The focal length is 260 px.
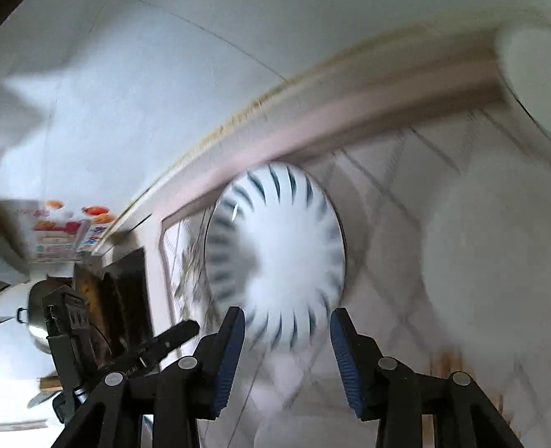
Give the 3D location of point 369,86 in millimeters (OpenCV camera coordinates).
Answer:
(78, -120, 188)

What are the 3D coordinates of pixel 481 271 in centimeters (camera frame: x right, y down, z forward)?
(14.9, 3.0, 13.9)

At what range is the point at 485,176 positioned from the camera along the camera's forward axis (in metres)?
0.141

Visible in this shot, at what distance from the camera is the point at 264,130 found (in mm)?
251

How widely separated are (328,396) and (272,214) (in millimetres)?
197

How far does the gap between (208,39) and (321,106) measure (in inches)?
4.68

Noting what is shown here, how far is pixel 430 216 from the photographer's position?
0.555 feet

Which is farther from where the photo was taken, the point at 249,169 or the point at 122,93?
the point at 249,169

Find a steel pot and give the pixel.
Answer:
[35, 320]

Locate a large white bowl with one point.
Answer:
[508, 266]

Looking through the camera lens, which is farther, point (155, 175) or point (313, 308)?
point (155, 175)

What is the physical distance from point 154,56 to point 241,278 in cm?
24.4

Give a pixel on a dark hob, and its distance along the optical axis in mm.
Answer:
(122,299), 478 mm

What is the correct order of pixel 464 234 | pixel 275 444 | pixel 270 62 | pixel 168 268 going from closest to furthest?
1. pixel 464 234
2. pixel 270 62
3. pixel 275 444
4. pixel 168 268

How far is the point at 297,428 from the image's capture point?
0.223 metres

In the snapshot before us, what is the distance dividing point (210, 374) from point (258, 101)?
0.728ft

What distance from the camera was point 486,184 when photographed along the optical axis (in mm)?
141

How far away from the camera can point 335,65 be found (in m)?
0.178

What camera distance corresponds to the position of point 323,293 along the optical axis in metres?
0.222

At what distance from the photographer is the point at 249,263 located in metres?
0.285
